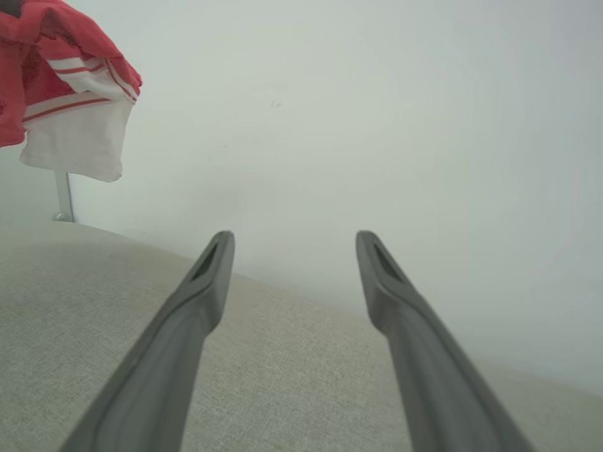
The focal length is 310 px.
> How far away from the viewer does the spot at (350, 129) sit? (Unit: cm) Number only.
51.8
> Is the camera closer to the pale wall at (394, 125) than to the spot at (124, 397)? Return a boolean.
False
> I want to know how far the spot at (201, 293) is from the camera. (Unit: cm) Number only.
8.1
> Tell which is farther away: the spot at (284, 250) or the spot at (64, 340).
spot at (284, 250)
> Are the camera and the spot at (266, 48) more than 70 centimetres apart? Return a boolean.
False
> What's the distance from my viewpoint to the spot at (58, 273)? (Unit: cm) Number only.
37.7
> Estimate how far the pale wall at (394, 125) lies from the spot at (124, 397) in the physical scene. (Unit: cm) Number only.
51.1
> Distance, the spot at (64, 340) to the spot at (266, 48)? (Unit: cm) Number only.
53.1
